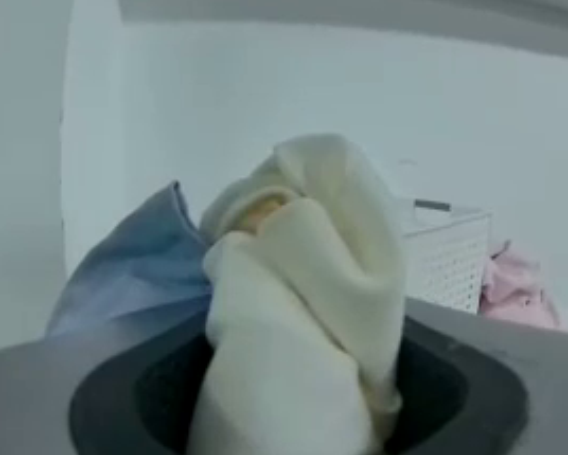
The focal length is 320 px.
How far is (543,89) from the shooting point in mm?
672

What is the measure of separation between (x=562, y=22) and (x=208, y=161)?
3.609ft

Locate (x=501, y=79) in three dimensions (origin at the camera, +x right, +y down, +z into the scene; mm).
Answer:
(548, -339, 643)

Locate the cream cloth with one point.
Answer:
(302, 322)

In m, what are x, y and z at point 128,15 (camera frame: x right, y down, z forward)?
(-0.309, -0.392, 0.488)

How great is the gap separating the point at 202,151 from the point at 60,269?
309 mm

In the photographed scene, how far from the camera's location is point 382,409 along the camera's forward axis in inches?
3.49

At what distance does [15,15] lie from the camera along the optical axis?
307 mm

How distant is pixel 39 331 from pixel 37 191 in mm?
202

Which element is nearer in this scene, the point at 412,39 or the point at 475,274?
the point at 475,274

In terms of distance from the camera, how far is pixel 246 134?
0.58 m

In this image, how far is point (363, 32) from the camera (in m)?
0.57

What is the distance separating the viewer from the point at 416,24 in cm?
58.1

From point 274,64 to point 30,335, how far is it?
612 mm

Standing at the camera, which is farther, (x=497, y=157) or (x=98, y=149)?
(x=497, y=157)

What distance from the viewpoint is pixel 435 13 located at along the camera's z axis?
0.58 meters

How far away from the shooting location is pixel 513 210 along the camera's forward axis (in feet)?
2.35
